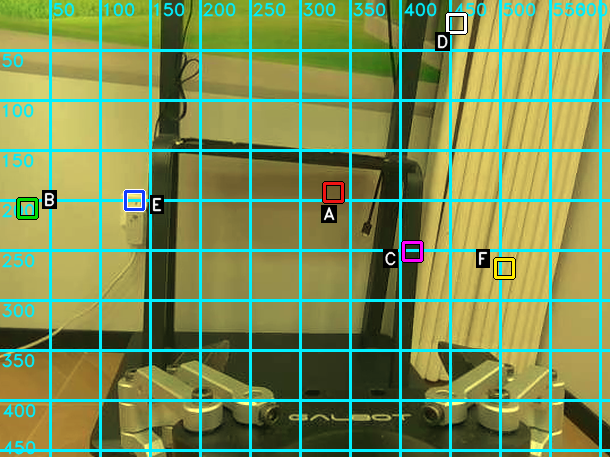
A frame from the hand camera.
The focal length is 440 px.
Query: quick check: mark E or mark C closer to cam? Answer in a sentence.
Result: Mark C is in front.
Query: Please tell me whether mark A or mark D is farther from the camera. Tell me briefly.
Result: mark A
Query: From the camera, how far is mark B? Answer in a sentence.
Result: It's about 1073 millimetres away.
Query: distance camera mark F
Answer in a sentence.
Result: Mark F sits about 1113 millimetres away.
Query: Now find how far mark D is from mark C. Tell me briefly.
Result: Somewhere around 524 millimetres.
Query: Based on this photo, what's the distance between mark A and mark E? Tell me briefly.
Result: About 497 millimetres, straight-line.
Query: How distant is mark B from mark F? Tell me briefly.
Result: ~1185 millimetres
